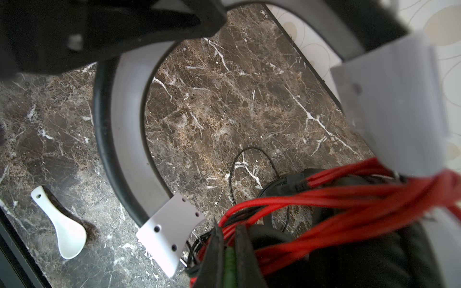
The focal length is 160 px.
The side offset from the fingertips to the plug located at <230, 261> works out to 1 mm to the right.
